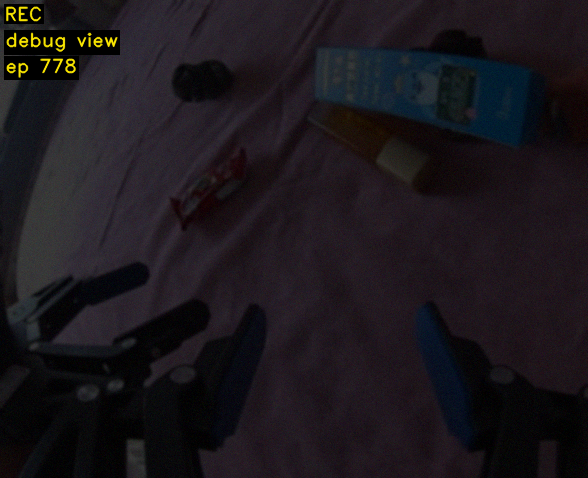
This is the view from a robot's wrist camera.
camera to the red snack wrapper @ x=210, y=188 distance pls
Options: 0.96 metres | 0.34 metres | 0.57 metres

0.34 metres

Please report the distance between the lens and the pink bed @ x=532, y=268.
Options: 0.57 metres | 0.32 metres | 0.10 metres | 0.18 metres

0.18 metres

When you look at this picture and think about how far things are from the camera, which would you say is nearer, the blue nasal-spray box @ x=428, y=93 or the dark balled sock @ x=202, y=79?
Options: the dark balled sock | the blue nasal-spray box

the blue nasal-spray box

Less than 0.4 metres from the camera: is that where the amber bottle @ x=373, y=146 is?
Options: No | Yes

Yes

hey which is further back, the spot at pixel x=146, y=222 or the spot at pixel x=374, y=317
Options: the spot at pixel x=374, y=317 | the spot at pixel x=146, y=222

the spot at pixel x=146, y=222

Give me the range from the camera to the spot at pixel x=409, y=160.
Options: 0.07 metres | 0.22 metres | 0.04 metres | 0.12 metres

0.22 metres

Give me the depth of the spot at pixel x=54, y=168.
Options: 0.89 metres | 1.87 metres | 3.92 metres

0.89 metres

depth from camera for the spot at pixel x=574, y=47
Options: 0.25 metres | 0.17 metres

0.17 metres

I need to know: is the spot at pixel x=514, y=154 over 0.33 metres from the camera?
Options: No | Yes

No

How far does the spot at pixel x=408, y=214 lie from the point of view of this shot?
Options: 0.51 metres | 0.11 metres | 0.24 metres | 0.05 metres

0.24 metres

